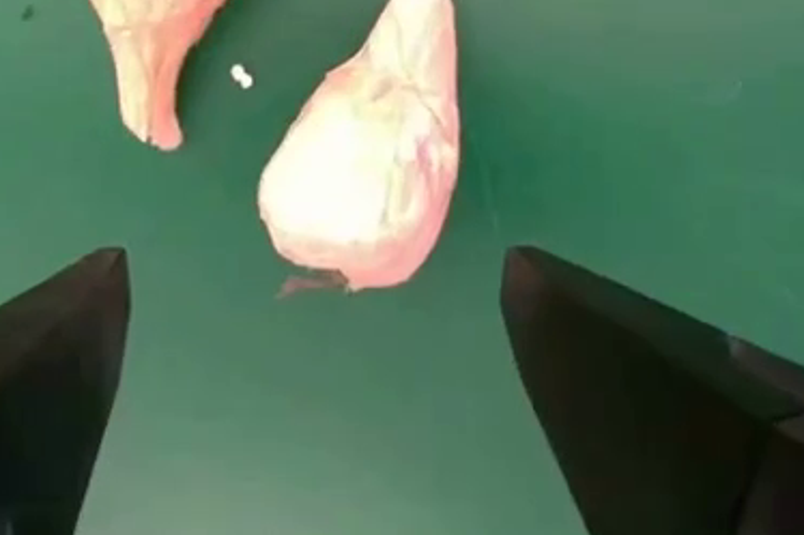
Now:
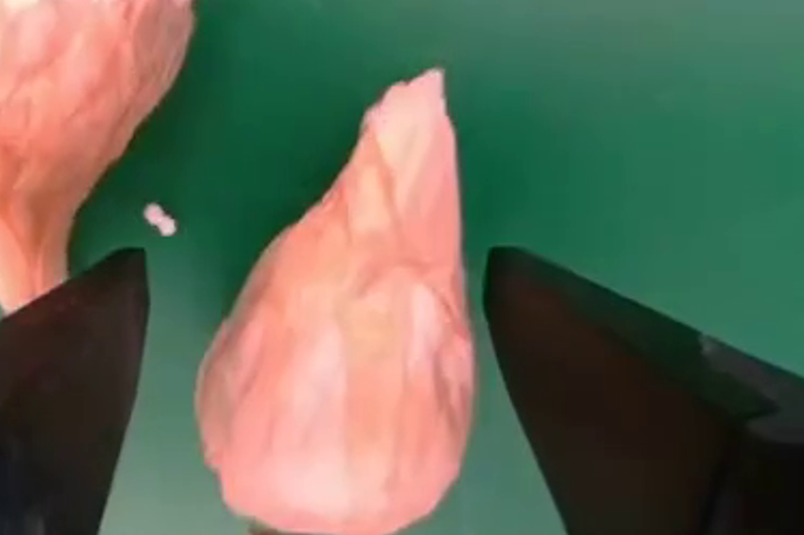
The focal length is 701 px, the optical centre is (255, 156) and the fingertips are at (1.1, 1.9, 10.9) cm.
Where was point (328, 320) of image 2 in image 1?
[347, 115]
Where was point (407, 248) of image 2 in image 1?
[409, 79]
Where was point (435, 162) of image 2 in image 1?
[435, 24]
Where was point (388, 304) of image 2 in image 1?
[391, 107]
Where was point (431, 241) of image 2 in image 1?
[427, 77]
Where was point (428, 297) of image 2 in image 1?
[424, 111]
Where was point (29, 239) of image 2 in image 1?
[151, 68]
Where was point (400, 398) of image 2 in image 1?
[392, 163]
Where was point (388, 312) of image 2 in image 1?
[390, 112]
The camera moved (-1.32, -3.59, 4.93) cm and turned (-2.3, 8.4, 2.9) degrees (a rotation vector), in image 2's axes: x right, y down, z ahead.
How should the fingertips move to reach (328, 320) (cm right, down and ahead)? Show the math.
Same point in image 1: (347, 115)
Lens distortion: small
With the camera's turn undone = (347, 115) rotated by (2.3, -8.4, -2.9) degrees = (241, 85)
Disparity in y = 85 - 320 = -235 px
Pixels from centre = 85 - 156 = -71 px
Depth = (focal length × move down - pixels from centre × move ahead) / disparity = (701 × (-3.59) - (-71) × 4.93) / (-235) = (-2516.59 - (-350.03)) / (-235) = -2166.56 / (-235) = 9.2 cm
Right of the camera = (x - centre x) × depth / focal length = (328 - 255) × 9.2 / 701 = 1.0 cm
Down from the camera = (y - centre y) × depth / focal length = (320 - 156) × 9.2 / 701 = 2.2 cm
Offset = (right, down, depth) - fingertips = (1.0, 2.2, 9.2) - (1.1, 1.9, 10.9) = (-0.1, 0.3, -1.7) cm
Between the fingers? yes
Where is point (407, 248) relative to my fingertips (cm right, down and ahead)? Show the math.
Same point in image 1: (409, 79)
Lens distortion: small
With the camera's turn undone = (409, 79) rotated by (2.3, -8.4, -2.9) degrees = (300, 47)
Disparity in y = 47 - 248 = -201 px
Pixels from centre = 47 - 156 = -109 px
Depth = (focal length × move down - pixels from centre × move ahead) / disparity = (701 × (-3.59) - (-109) × 4.93) / (-201) = (-2516.59 - (-537.37)) / (-201) = -1979.22 / (-201) = 9.8 cm
Right of the camera = (x - centre x) × depth / focal length = (407 - 255) × 9.8 / 701 = 2.1 cm
Down from the camera = (y - centre y) × depth / focal length = (248 - 156) × 9.8 / 701 = 1.3 cm
Offset = (right, down, depth) - fingertips = (2.1, 1.3, 9.8) - (1.1, 1.9, 10.9) = (1.0, -0.6, -1.1) cm
Between the fingers? yes
